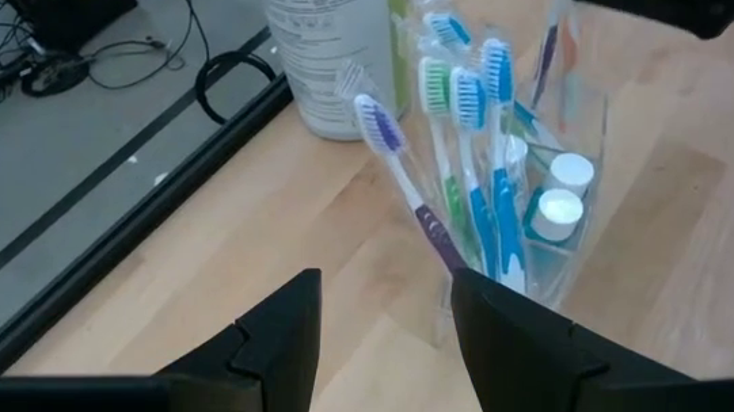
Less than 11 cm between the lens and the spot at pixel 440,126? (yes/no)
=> No
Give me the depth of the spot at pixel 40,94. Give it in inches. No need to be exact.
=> 73
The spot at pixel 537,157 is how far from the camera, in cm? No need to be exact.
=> 27
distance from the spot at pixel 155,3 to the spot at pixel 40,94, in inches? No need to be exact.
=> 27
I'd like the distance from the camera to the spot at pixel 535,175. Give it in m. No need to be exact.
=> 0.27
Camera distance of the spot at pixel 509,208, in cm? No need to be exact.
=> 24
